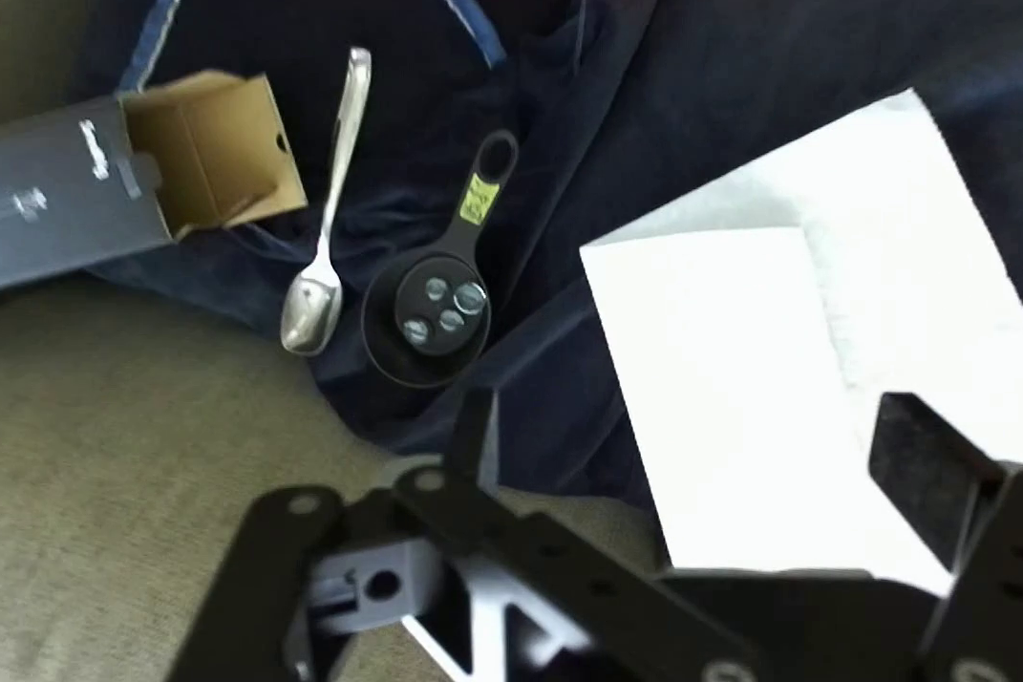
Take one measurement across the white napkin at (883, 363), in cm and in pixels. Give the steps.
Actual span ≈ 20.8 cm
Edge pixels: (649, 477), (1019, 298)
Span in the image = sqrt((1019 - 649)^2 + (477 - 298)^2) = 411 px
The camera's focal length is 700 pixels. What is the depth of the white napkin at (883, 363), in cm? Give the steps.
Distance from the camera = focal length * actual span / span in the image = 700 * 20.8 / 411 = 35.4 cm
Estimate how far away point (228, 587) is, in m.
0.089
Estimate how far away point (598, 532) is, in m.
0.498
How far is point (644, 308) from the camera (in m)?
0.371
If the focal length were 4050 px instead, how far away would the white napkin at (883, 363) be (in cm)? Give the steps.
Distance from the camera = focal length * actual span / span in the image = 4050 * 20.8 / 411 = 205.0 cm
